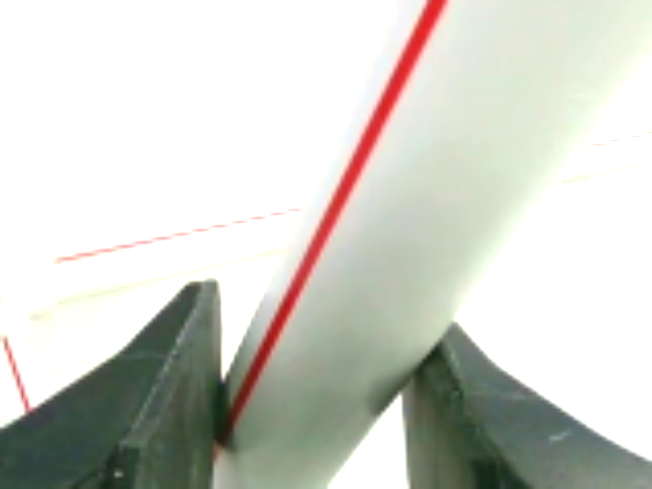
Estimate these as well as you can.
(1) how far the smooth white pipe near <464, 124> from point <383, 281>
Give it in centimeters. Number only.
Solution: 2.5
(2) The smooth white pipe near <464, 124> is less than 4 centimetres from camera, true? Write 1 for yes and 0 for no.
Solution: 0
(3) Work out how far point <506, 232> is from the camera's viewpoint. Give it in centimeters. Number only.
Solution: 9.7
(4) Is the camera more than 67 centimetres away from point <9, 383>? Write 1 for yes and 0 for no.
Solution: 0
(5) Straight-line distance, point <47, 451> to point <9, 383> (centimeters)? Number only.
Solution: 30.8
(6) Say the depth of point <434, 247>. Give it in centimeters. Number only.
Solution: 9.5
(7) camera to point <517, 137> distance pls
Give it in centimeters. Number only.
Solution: 8.2
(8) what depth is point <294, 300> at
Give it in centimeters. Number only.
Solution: 11.0
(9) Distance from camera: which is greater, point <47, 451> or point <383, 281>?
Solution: point <383, 281>
